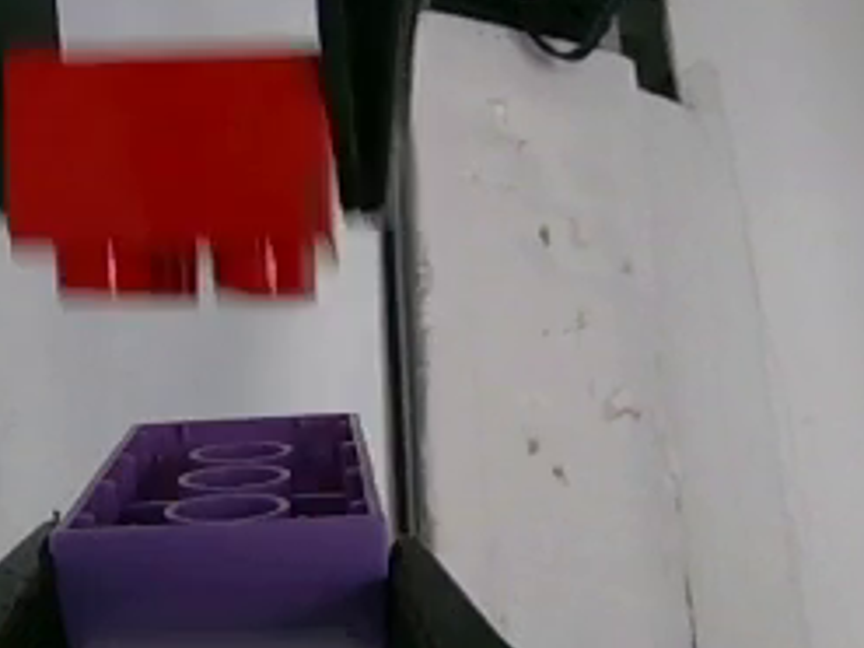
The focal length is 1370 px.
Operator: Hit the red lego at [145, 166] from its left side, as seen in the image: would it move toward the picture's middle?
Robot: yes
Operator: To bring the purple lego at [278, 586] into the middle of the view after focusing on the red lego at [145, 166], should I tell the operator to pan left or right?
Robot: right
